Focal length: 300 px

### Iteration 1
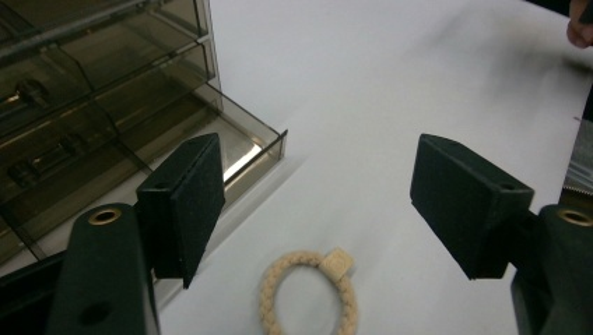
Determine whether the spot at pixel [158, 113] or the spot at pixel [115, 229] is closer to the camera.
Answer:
The spot at pixel [115, 229].
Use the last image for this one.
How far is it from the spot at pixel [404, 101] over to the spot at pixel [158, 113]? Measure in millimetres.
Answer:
213 mm.

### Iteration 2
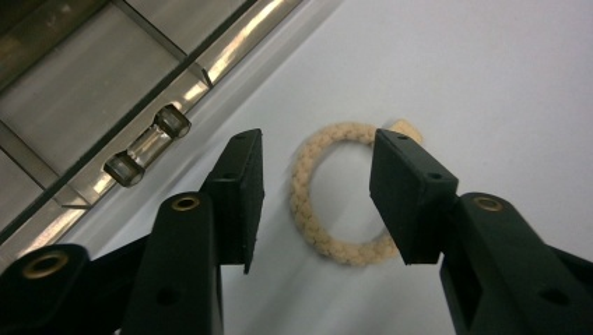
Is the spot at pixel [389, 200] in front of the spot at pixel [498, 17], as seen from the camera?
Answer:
Yes.
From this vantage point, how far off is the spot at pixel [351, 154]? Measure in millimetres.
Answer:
135 mm.
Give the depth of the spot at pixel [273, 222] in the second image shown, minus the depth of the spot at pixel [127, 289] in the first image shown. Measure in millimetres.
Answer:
76 mm.
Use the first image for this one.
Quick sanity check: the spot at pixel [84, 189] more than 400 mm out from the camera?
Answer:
No.
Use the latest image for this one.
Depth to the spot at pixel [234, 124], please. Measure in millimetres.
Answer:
137 mm.
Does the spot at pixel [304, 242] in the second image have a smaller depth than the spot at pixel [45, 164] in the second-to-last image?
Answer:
Yes.
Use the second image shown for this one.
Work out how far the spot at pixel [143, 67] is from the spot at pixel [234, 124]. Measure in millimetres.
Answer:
50 mm.
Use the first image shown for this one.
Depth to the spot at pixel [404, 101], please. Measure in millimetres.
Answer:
285 mm.
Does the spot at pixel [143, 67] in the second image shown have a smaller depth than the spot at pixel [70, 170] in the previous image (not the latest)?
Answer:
Yes.
